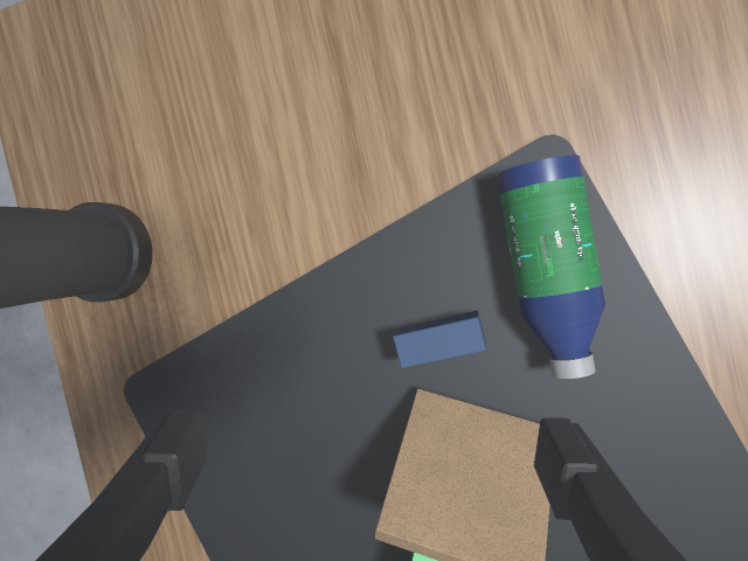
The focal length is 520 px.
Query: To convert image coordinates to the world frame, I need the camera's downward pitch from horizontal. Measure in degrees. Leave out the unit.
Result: 78
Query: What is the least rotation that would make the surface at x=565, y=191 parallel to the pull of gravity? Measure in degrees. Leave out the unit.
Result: 66
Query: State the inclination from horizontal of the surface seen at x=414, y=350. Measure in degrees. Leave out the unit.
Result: 0
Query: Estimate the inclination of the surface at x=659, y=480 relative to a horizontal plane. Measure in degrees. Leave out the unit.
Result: 0
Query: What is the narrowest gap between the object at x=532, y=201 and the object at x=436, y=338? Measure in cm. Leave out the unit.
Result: 3.0
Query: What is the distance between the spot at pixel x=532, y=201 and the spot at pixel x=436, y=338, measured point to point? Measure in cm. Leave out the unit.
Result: 11.8
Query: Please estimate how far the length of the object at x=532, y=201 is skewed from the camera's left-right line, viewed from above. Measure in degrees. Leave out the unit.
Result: 79
